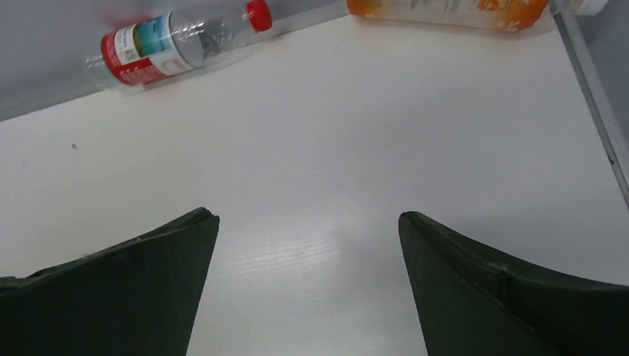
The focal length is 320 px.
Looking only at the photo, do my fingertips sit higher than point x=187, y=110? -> No.
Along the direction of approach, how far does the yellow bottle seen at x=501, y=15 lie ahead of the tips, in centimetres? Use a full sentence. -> The yellow bottle seen at x=501, y=15 lies ahead of the gripper tips, along the gripper axis, by 21.1 cm.
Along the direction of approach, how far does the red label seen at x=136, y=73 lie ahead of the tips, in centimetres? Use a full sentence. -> The red label seen at x=136, y=73 lies ahead of the gripper tips, along the gripper axis, by 24.6 cm.
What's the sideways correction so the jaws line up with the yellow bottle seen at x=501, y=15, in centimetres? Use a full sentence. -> The side offset from the fingertips to the yellow bottle seen at x=501, y=15 works out to 17.1 cm to the right.
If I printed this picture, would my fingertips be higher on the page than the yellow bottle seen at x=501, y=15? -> No.
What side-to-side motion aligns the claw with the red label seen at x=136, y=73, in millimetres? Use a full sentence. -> The lateral offset of the red label seen at x=136, y=73 from the gripper fingertips is 202 mm to the left.
